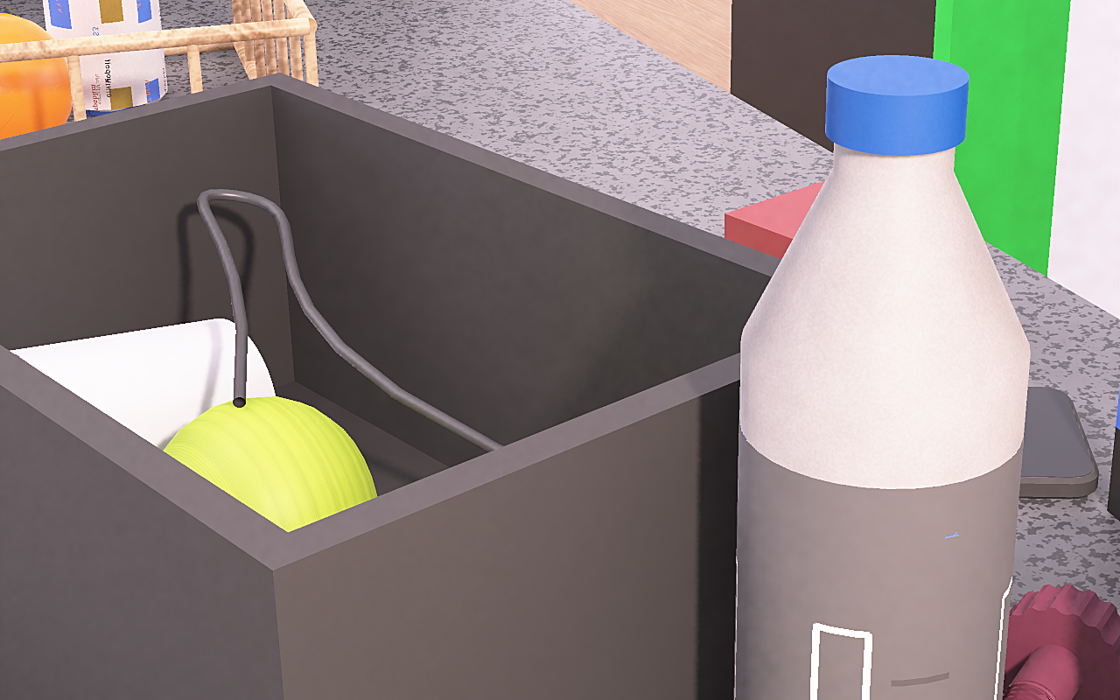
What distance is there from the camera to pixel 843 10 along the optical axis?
3.390 metres

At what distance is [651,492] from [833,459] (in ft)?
0.204

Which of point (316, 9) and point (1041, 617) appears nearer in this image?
point (1041, 617)

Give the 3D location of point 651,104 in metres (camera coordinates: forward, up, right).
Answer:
(1.099, 0.132, 0.049)

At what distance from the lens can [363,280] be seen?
72.2 cm

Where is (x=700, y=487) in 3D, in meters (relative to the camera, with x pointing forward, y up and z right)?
(0.503, -0.034, 0.034)

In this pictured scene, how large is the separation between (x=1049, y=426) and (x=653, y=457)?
0.913 feet

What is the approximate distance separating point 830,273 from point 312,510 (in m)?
0.202

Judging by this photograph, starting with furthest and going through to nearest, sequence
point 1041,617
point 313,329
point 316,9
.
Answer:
point 316,9 → point 313,329 → point 1041,617

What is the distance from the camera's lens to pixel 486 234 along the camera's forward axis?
2.155 feet

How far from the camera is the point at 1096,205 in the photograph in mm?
2229

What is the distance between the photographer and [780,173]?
994 mm

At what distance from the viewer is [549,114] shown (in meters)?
1.087

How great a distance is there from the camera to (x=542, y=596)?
18.77 inches

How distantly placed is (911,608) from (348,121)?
1.045 feet

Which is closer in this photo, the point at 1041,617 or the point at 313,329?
the point at 1041,617

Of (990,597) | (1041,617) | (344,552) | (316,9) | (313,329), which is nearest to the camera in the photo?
(344,552)

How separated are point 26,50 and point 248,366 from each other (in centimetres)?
26.6

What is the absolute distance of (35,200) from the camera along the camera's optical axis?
685 millimetres

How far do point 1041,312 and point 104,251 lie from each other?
376 millimetres

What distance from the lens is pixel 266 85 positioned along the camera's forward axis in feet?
2.404

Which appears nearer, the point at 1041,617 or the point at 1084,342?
the point at 1041,617

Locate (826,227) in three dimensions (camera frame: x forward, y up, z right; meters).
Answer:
(0.442, 0.027, 0.058)
